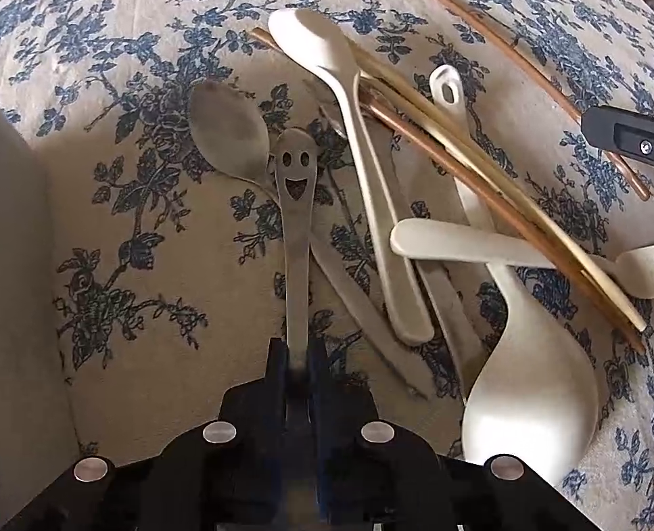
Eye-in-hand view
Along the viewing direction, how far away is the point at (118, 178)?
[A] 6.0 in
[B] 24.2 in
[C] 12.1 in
A
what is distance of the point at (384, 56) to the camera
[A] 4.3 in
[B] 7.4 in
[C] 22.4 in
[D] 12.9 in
B
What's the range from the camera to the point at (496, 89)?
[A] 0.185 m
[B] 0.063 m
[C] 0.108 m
A
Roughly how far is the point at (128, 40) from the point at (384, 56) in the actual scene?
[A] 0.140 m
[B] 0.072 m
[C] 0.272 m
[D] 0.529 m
A
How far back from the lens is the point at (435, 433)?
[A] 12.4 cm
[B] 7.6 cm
A
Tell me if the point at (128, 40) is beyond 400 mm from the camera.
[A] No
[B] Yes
A
